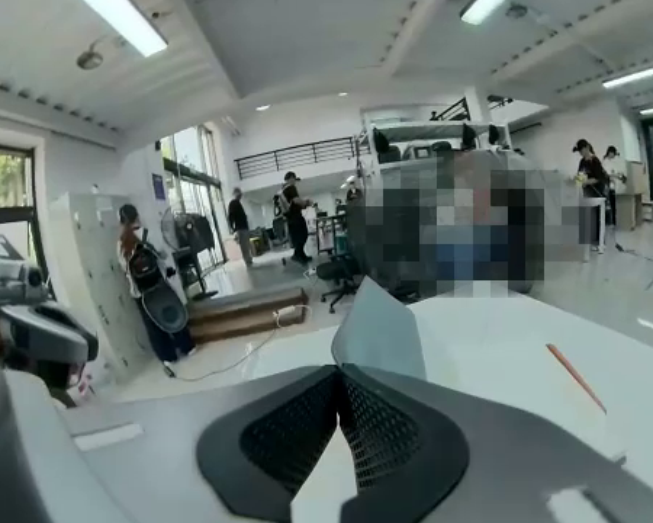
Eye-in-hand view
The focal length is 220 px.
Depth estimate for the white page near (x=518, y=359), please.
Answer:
about 0.29m
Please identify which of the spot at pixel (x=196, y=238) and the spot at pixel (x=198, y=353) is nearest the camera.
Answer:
the spot at pixel (x=198, y=353)
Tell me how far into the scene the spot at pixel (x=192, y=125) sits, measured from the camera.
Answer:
about 2.33m
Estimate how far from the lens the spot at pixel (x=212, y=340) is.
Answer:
about 2.29m
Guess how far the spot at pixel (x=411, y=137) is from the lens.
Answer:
about 2.39m
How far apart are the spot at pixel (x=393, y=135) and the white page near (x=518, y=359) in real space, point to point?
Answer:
about 2.61m
